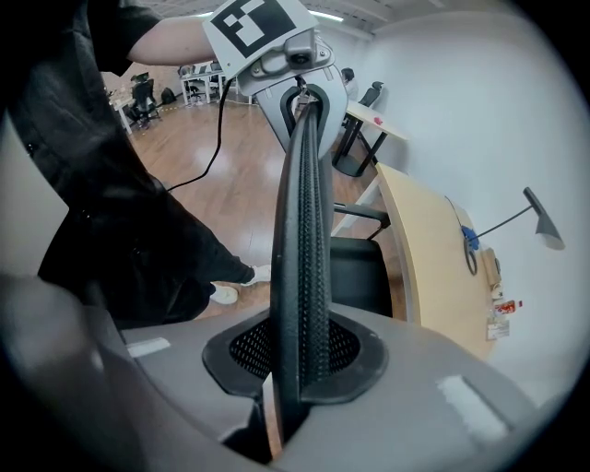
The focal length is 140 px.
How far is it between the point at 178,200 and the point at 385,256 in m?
2.178

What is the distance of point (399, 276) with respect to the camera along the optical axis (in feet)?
4.017

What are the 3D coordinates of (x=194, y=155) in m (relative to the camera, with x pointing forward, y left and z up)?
(1.422, 1.356, 0.993)

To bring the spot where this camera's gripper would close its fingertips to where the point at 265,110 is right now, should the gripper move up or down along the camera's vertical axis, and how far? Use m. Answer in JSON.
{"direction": "up", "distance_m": 0.190}

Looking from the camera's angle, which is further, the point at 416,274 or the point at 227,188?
the point at 227,188

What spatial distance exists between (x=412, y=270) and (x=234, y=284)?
1.021 meters

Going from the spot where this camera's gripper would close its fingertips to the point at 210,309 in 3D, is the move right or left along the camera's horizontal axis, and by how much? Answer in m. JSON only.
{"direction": "left", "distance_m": 0.601}

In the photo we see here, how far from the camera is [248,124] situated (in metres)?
1.970

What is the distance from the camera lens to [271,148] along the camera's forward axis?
170.6cm

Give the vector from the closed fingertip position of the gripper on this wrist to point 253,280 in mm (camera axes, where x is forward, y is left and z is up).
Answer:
(805, 302, -287)

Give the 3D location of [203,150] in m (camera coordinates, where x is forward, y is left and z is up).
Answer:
(1.484, 1.267, 1.079)

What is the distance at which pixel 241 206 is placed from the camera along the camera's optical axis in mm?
1216

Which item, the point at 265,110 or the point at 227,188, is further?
the point at 227,188

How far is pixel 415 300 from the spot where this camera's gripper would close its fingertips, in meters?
0.418

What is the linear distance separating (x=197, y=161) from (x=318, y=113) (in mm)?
1918

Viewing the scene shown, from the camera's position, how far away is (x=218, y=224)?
3.604 feet

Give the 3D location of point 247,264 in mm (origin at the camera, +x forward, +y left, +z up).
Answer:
(1014, 390, -248)

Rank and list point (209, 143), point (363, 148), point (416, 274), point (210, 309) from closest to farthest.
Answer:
1. point (416, 274)
2. point (210, 309)
3. point (209, 143)
4. point (363, 148)

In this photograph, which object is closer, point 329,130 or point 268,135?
point 329,130

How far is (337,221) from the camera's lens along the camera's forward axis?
136.3cm

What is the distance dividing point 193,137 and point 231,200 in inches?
62.00

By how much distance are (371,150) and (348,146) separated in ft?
1.317

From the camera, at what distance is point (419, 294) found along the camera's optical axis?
0.301m

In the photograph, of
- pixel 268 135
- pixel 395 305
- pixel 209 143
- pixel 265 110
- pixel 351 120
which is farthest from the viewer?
pixel 268 135

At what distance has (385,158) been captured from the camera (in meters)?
1.849

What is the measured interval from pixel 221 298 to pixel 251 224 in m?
0.625

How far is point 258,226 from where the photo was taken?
45.86 inches
